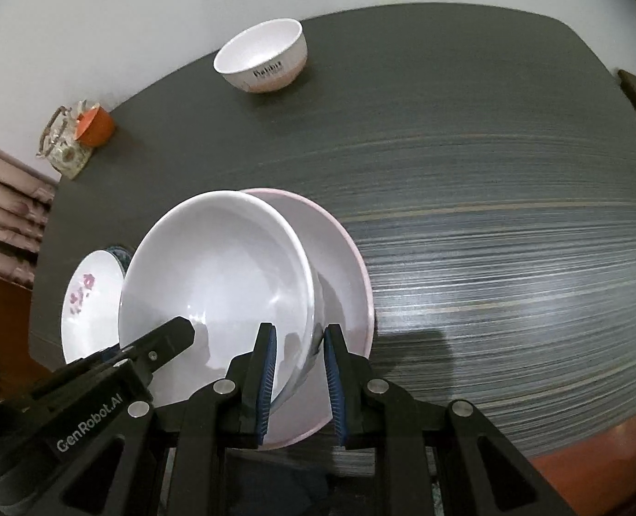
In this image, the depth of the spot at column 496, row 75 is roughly 22.2 cm.
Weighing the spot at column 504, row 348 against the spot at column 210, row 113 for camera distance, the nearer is the spot at column 504, row 348.
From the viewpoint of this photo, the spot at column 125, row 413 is 5.8 cm away.
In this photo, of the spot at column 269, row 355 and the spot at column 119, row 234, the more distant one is the spot at column 119, row 234.
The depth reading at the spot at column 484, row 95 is 22.0 cm.
